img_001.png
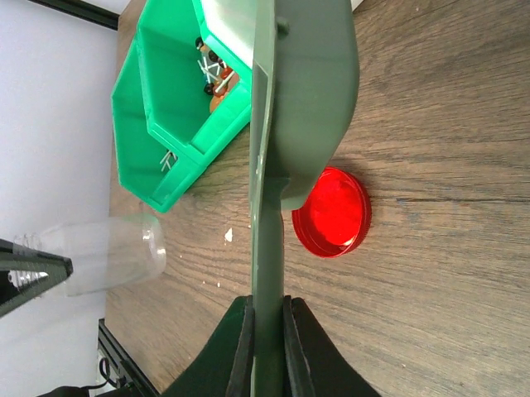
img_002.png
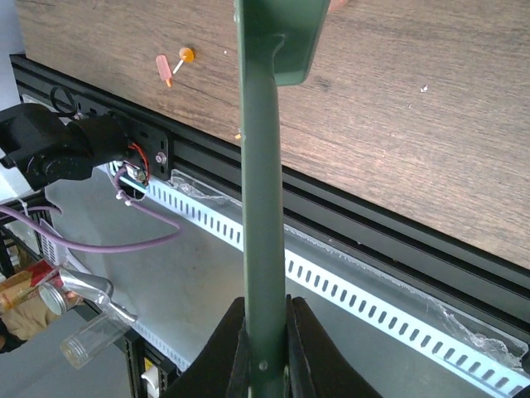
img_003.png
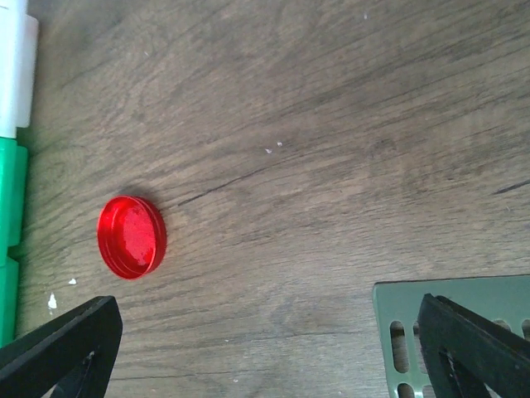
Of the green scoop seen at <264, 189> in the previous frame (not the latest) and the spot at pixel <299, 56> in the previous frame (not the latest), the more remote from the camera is the spot at pixel <299, 56> in the previous frame (not the latest).
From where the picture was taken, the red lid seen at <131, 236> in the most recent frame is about 25.8 cm away.
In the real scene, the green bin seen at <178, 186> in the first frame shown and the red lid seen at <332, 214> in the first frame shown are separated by 20.0 cm, point to point.
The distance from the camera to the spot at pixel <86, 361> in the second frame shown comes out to 62.2 cm.
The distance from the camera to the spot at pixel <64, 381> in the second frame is 283.7 cm.
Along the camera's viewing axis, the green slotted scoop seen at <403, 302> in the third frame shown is 16.8 cm out.
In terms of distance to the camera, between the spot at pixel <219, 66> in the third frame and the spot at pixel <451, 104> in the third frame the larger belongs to the spot at pixel <219, 66> in the third frame.
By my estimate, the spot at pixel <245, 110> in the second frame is 7.7 cm from the camera.
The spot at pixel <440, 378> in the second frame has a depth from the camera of 32.0 cm.
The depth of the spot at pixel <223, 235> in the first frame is 35.8 cm.
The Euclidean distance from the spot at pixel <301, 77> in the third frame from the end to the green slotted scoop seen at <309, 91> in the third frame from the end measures 0.4 cm.
